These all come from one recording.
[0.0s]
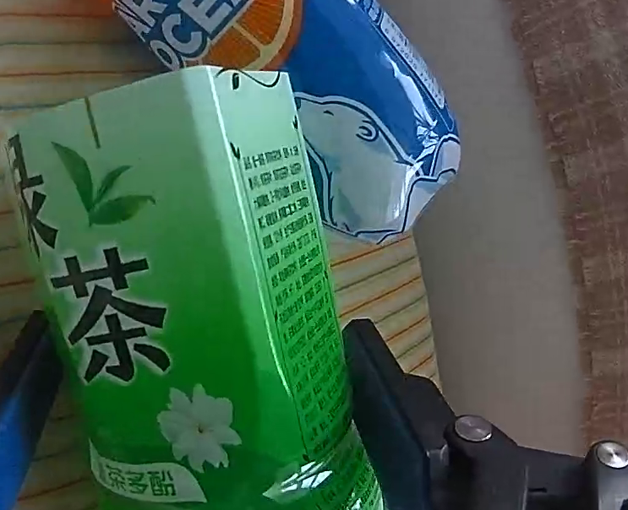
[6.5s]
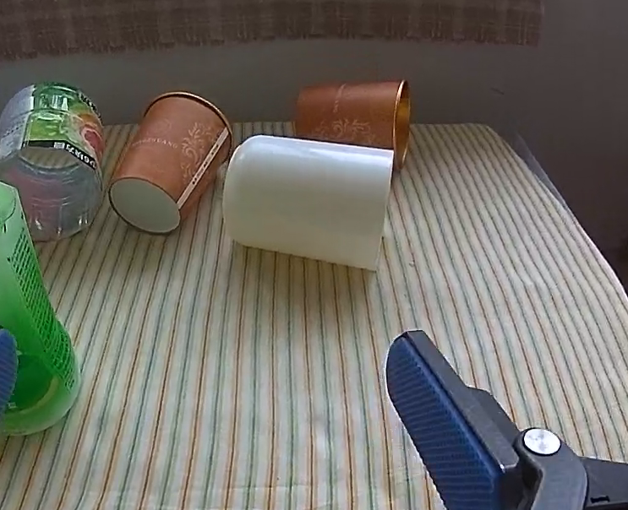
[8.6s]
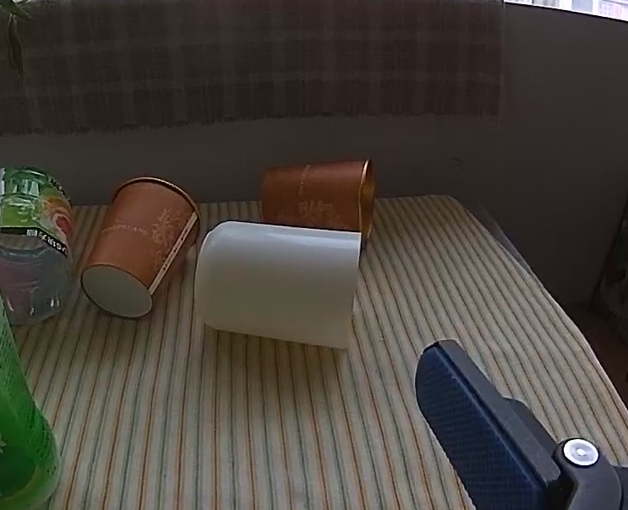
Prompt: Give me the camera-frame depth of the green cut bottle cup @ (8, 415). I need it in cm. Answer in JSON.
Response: {"estimate_cm": 18.4}

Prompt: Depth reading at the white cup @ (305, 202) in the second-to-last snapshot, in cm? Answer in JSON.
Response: {"estimate_cm": 29.8}

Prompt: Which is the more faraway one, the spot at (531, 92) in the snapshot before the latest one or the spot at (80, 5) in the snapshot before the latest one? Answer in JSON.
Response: {"estimate": "spot at (531, 92) in the snapshot before the latest one"}

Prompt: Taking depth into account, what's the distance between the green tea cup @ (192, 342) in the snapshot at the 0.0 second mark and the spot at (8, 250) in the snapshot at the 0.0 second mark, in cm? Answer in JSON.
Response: {"estimate_cm": 6.8}

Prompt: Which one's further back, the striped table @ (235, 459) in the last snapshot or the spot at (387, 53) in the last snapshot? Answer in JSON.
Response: {"estimate": "spot at (387, 53) in the last snapshot"}

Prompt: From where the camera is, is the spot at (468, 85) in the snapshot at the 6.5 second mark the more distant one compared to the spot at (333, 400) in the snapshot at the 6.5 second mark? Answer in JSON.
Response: {"estimate": true}

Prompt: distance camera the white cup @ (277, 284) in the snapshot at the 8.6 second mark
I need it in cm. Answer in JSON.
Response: {"estimate_cm": 30.7}

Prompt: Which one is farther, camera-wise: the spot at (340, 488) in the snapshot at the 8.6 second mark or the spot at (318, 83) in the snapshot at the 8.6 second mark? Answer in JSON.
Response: {"estimate": "spot at (318, 83) in the snapshot at the 8.6 second mark"}

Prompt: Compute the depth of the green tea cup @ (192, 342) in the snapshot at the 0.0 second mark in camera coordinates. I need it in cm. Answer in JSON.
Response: {"estimate_cm": 7.9}

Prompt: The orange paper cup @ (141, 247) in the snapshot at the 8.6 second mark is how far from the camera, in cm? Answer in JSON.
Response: {"estimate_cm": 33.1}

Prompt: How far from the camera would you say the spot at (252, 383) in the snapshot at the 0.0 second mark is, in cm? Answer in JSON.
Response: {"estimate_cm": 8.1}

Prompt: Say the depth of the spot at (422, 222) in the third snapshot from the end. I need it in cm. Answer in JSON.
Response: {"estimate_cm": 29.4}

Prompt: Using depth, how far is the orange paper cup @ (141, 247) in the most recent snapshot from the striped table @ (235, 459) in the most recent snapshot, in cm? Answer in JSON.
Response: {"estimate_cm": 15.3}

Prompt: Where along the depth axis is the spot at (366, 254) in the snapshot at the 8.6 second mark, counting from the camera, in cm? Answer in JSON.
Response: {"estimate_cm": 43.7}

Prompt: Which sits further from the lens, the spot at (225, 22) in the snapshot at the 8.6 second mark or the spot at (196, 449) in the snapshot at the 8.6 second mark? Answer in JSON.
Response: {"estimate": "spot at (225, 22) in the snapshot at the 8.6 second mark"}

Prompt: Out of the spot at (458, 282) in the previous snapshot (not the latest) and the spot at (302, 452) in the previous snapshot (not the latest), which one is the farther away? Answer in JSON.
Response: {"estimate": "spot at (458, 282) in the previous snapshot (not the latest)"}

